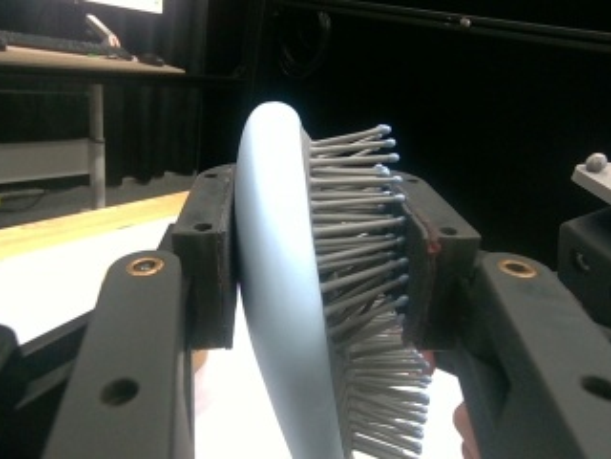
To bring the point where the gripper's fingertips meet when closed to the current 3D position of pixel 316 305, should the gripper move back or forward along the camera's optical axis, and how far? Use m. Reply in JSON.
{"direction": "back", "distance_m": 0.023}

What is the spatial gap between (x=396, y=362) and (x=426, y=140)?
1224 millimetres

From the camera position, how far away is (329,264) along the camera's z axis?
9.6 cm

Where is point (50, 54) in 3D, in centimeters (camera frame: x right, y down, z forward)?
(-73.8, -50.6, 115.9)

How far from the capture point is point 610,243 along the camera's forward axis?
136mm

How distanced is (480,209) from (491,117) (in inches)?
9.79

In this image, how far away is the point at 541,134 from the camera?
1047 millimetres

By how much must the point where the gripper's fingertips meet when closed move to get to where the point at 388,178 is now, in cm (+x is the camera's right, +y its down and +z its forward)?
(2.2, -0.9, 0.1)

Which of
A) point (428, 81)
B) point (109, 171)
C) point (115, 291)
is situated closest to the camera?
point (115, 291)

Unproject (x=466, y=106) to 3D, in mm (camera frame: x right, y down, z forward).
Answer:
(439, -336, 1149)

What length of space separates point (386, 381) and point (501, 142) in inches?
45.54

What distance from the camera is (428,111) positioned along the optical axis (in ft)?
4.01

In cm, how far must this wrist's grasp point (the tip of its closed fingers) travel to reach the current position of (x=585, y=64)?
112.2

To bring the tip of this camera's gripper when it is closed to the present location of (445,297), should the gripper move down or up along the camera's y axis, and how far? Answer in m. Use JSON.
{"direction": "down", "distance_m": 0.019}

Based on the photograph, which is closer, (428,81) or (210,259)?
(210,259)

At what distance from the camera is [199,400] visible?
0.28 meters

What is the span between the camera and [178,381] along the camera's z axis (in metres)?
0.05

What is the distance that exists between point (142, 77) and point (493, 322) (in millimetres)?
1324

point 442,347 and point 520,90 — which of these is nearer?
point 442,347

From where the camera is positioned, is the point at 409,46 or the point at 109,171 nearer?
the point at 409,46

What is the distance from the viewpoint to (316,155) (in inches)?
4.66

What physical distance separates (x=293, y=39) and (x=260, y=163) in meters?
1.56

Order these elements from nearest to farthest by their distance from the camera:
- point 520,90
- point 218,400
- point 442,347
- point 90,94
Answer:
1. point 442,347
2. point 218,400
3. point 520,90
4. point 90,94

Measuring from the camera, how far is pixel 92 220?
1.646 ft

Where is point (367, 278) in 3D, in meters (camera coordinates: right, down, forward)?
(0.014, 0.011, 0.096)

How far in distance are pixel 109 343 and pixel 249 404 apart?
256 mm

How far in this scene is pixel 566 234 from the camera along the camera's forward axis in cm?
14.6
